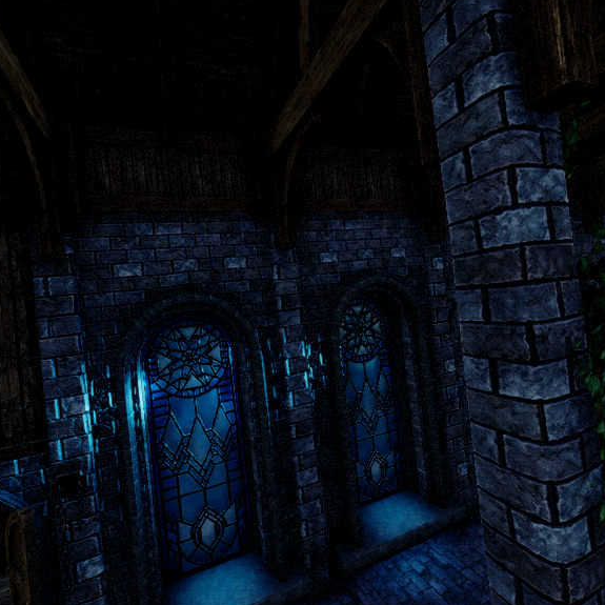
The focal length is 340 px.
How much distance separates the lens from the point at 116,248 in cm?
433

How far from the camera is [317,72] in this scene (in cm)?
343

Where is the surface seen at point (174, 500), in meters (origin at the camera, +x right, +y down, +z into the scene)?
(-1.85, 2.84, 4.90)

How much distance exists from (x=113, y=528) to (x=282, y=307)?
3541mm

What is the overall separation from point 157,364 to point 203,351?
666 mm

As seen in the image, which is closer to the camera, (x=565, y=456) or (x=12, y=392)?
(x=565, y=456)

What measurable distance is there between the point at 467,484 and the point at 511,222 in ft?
21.2

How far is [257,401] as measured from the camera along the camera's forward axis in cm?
485

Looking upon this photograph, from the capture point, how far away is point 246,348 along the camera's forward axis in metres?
4.91

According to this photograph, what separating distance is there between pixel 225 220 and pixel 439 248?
160 inches

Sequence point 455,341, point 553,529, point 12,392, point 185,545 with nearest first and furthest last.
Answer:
point 553,529 → point 12,392 → point 185,545 → point 455,341

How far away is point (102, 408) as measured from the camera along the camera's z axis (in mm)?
4224

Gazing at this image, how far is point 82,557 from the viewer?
405 cm

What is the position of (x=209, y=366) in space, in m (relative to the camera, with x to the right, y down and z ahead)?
(-1.42, 0.97, 5.15)

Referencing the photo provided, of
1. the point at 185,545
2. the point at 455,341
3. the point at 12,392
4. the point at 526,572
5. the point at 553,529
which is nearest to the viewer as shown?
the point at 553,529

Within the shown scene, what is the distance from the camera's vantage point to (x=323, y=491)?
5401 mm

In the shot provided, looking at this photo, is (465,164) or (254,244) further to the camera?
(254,244)

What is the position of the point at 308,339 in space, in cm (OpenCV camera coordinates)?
(9, 58, 538)

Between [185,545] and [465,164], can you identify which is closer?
[465,164]

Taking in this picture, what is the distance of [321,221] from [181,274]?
239 centimetres

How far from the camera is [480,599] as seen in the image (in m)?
4.97

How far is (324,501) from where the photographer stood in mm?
5407

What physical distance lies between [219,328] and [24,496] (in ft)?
9.83
